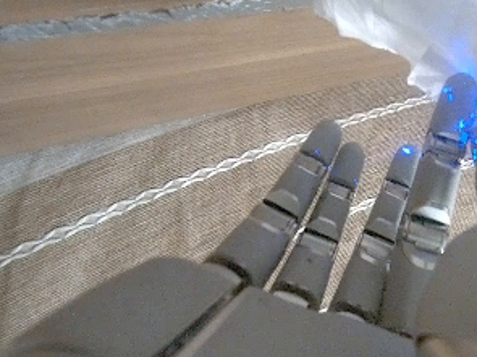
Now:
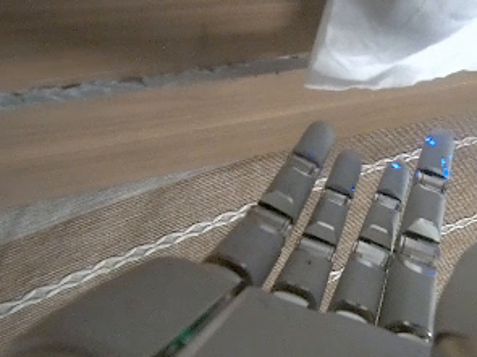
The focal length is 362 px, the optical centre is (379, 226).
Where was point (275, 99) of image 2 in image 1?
[279, 38]
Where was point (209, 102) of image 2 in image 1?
[220, 39]
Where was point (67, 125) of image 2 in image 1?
[94, 59]
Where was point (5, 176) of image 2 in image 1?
[27, 116]
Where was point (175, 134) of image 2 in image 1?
[185, 75]
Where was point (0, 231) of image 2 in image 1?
[17, 175]
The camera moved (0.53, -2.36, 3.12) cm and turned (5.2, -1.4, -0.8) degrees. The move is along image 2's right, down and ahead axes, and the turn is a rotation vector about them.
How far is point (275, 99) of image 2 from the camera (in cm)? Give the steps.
Same point in image 1: (279, 38)
Lens distortion: small, but non-square pixels can throw off triangulation
Estimated depth ~ 23.9 cm
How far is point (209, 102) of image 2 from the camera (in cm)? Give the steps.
Same point in image 1: (220, 39)
Lens distortion: small, but non-square pixels can throw off triangulation
Estimated depth ~ 21.3 cm
